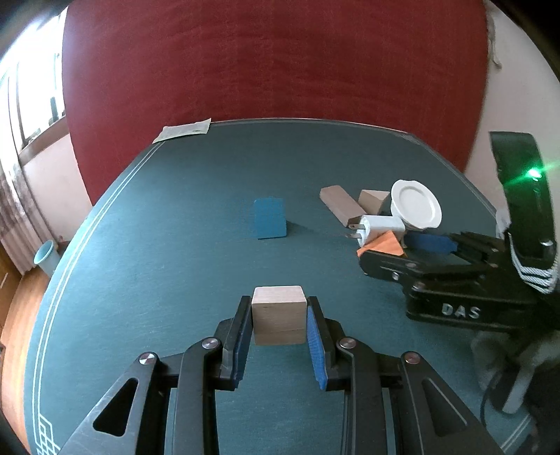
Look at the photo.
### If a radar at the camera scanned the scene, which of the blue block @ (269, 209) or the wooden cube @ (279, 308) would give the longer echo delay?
the blue block

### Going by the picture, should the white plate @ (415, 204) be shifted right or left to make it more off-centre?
right

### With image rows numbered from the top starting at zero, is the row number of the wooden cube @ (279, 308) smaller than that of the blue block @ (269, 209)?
no

